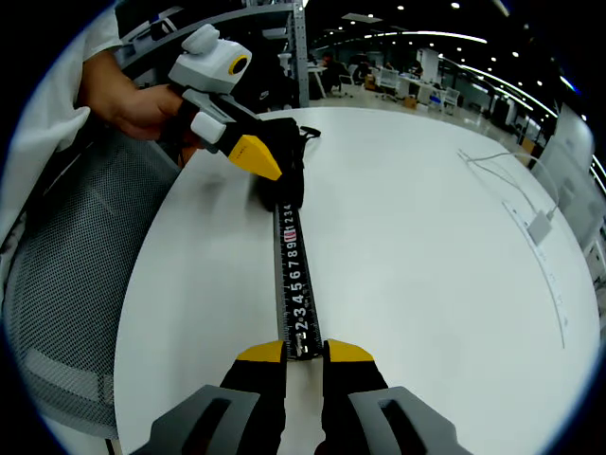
camera-to-blade at (292, 270) distance = 15.3 cm
estimated 3D distance, the blade at (292, 270) to the point at (200, 301) = 8.5 cm
the point at (180, 366) depth = 11.5 cm
depth to the point at (393, 121) = 36.0 cm
the point at (205, 189) distance from viewpoint = 24.2 cm
